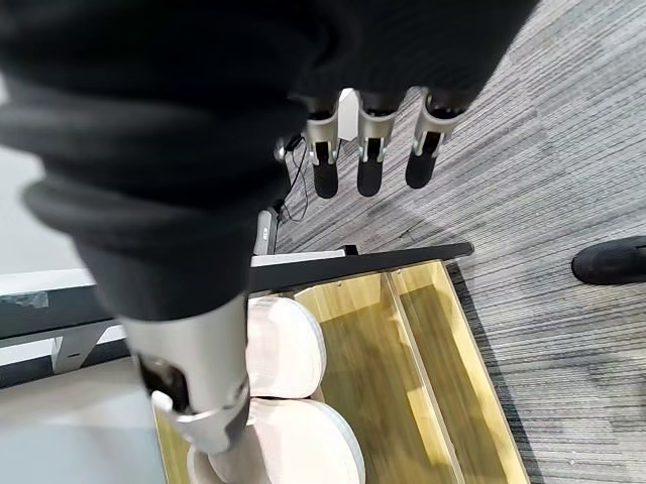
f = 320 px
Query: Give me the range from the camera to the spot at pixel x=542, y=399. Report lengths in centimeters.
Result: About 52.1 cm.
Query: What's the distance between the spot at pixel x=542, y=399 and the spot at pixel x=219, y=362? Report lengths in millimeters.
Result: About 649 mm.
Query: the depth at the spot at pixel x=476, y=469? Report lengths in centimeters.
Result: About 50.2 cm.
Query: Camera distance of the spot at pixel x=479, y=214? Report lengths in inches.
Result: About 22.4 in.
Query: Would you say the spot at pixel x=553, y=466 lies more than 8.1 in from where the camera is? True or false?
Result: True.
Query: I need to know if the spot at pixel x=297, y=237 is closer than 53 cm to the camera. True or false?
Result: False.
